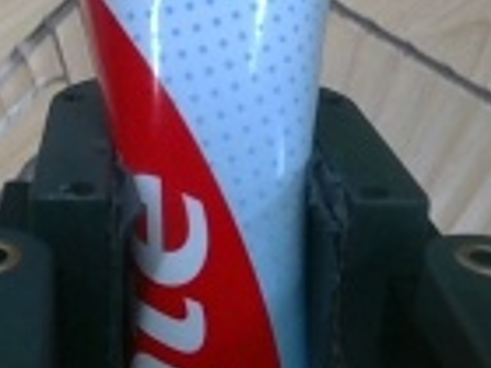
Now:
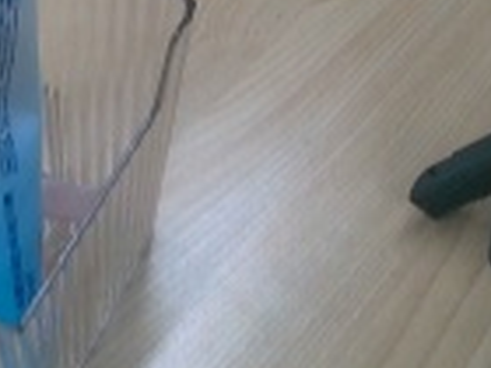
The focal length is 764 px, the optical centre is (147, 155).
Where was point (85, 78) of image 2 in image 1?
hidden
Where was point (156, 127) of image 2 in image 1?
out of view
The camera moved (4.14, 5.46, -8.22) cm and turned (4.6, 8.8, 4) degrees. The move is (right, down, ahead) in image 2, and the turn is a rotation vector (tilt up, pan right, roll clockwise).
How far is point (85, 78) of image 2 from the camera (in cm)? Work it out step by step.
In image 1: hidden, so can't triangulate
Depth: about 23.0 cm
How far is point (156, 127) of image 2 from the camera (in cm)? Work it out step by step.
In image 1: out of view, so can't triangulate
Depth: about 19.4 cm
